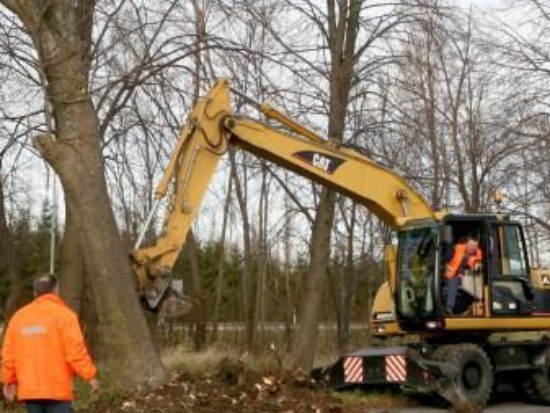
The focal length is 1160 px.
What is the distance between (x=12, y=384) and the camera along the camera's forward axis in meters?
9.62

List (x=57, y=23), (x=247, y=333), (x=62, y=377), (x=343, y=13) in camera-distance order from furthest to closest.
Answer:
(x=247, y=333) > (x=343, y=13) > (x=57, y=23) > (x=62, y=377)

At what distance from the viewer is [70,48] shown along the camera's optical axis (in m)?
15.7

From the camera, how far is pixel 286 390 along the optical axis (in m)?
16.7

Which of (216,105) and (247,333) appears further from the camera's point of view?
(247,333)

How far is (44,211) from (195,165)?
39.4 metres

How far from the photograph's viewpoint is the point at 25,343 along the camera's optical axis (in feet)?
31.3

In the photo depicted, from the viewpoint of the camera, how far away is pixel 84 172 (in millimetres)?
15924

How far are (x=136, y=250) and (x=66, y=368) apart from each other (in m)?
6.48

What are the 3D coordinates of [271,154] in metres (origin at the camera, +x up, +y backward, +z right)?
(0.82, -18.29, -0.05)

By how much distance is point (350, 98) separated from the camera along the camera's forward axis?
26261 millimetres

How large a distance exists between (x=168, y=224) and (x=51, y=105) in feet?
7.74

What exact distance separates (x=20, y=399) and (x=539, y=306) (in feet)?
42.6

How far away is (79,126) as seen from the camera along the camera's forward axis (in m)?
15.9

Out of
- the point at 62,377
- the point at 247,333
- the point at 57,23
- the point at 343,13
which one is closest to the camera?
the point at 62,377

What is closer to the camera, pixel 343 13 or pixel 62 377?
pixel 62 377

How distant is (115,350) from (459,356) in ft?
19.5

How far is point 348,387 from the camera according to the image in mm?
19698

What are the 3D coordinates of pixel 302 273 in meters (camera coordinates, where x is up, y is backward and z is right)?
(-3.00, -52.42, 1.24)

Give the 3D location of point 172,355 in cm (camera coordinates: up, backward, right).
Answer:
(-315, -2462, -218)

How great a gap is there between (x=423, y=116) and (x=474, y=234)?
1817cm

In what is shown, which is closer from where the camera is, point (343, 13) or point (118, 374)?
point (118, 374)

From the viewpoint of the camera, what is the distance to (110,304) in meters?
15.8
